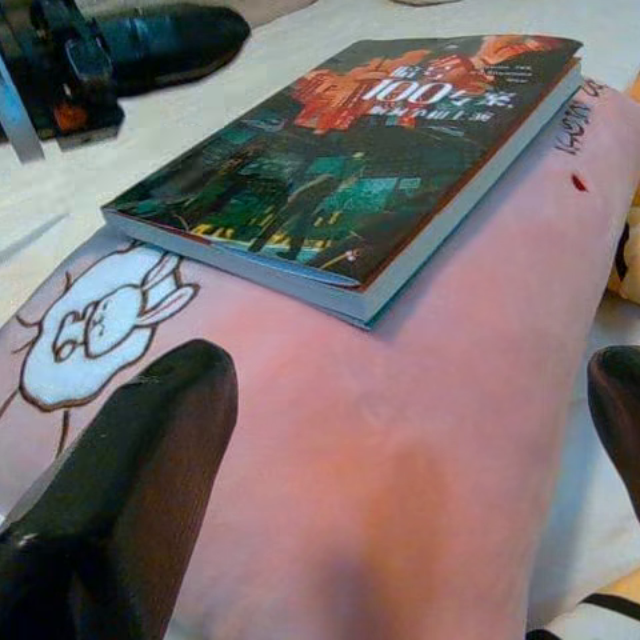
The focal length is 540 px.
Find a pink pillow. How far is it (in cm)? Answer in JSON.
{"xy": [387, 479], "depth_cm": 15.6}
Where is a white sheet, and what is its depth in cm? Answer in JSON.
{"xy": [16, 219], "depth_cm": 55.0}
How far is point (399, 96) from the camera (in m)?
0.263
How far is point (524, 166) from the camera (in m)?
0.237
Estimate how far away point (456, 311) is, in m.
0.186
